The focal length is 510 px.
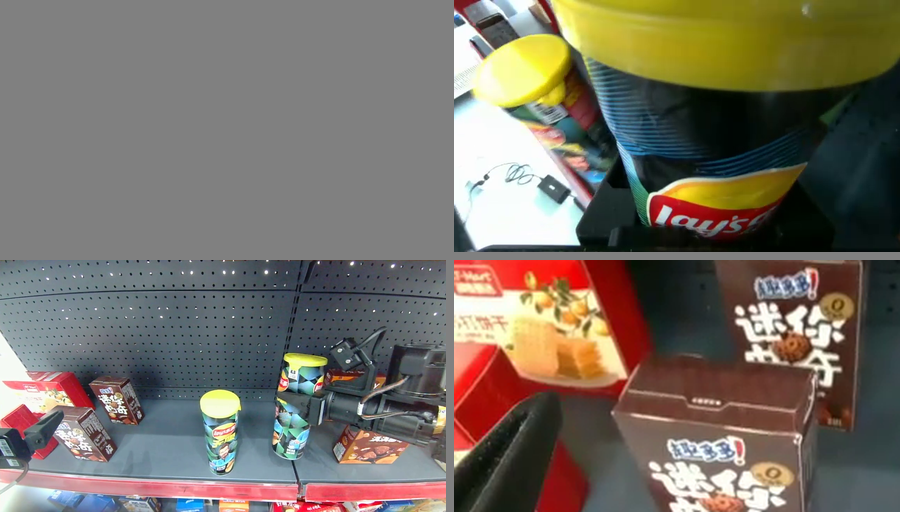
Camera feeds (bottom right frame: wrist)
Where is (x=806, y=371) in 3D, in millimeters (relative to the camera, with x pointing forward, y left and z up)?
(232, -59, 7)

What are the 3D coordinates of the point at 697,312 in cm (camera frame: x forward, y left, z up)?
(51.4, -2.1, 7.2)

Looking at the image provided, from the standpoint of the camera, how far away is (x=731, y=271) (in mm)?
324

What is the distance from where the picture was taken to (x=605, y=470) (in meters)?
0.414

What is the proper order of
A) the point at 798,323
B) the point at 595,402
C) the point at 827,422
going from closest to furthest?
1. the point at 798,323
2. the point at 827,422
3. the point at 595,402

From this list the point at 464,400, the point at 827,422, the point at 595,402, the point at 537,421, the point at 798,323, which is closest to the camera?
the point at 537,421

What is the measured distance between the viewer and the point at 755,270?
1.037ft

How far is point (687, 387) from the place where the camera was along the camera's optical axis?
239mm

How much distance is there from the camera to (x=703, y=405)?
0.754 ft

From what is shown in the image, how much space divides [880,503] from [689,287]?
26.7 cm

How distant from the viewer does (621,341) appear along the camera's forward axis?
418 millimetres

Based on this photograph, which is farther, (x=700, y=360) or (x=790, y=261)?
(x=790, y=261)

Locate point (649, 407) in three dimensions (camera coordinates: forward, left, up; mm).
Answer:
(237, 12, -10)

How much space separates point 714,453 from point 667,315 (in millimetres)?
309

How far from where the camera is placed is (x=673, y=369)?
0.816 feet

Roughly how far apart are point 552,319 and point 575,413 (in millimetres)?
97

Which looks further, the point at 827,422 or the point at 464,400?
the point at 827,422

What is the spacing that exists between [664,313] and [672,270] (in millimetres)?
52

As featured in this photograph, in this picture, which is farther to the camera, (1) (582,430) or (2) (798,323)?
(1) (582,430)

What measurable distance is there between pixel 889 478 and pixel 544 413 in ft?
1.000

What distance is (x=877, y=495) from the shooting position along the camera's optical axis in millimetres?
346

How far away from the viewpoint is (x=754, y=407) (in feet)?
0.730

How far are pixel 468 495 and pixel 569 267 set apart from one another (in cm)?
28.9
